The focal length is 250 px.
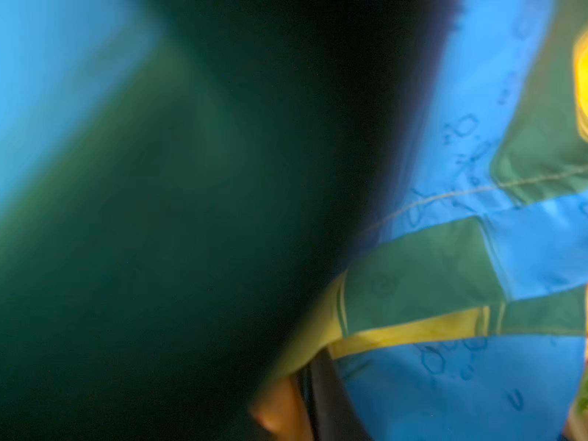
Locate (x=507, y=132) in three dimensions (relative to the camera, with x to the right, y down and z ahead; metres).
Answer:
(0.069, -0.027, 0.080)

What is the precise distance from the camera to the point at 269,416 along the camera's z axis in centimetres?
6.5

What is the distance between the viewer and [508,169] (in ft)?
0.267

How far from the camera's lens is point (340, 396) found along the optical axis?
2.67 inches

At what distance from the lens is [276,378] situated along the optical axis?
8.2 cm

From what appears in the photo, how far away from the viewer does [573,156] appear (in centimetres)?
7.8

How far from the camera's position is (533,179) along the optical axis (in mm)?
80

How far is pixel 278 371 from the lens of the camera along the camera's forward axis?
85 millimetres

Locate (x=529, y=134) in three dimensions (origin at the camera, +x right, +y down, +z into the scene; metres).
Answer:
(0.075, -0.026, 0.079)

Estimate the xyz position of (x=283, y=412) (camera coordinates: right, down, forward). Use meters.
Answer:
(-0.003, 0.050, 0.071)

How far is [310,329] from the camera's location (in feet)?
0.359

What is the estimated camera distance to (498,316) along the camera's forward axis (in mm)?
102
